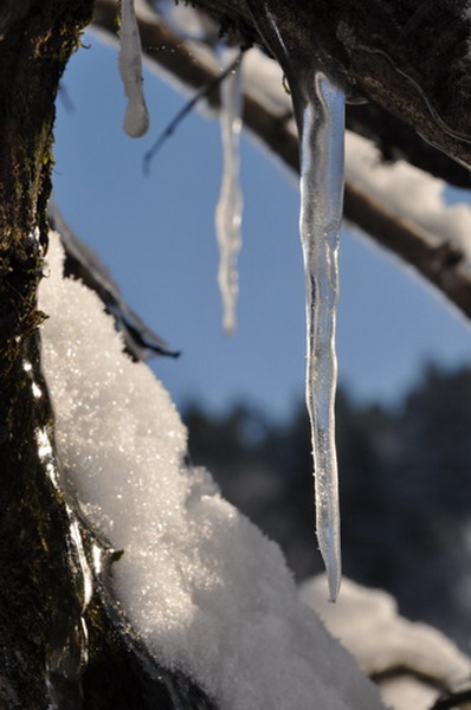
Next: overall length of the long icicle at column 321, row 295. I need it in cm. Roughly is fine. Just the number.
18
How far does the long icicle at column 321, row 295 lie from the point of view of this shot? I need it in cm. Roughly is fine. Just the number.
52
